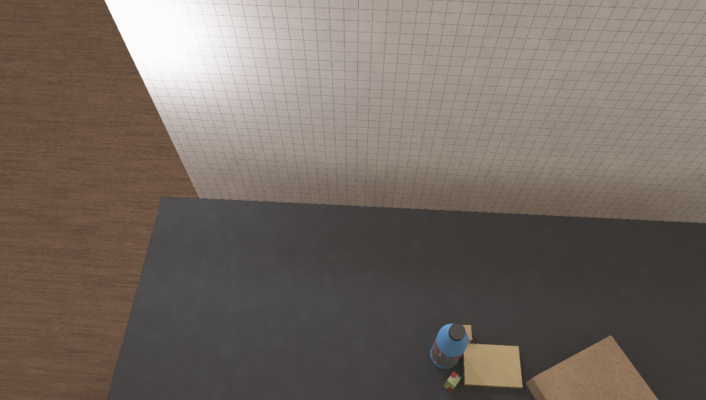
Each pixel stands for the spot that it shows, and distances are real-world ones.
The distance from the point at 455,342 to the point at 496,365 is 165 millimetres.
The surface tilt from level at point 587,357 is 0°.
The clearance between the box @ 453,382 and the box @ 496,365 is 12 millimetres.
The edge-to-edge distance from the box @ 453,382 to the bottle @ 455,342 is 17 millimetres.
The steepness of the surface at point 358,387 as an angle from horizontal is 0°.
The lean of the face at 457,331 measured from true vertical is 90°.
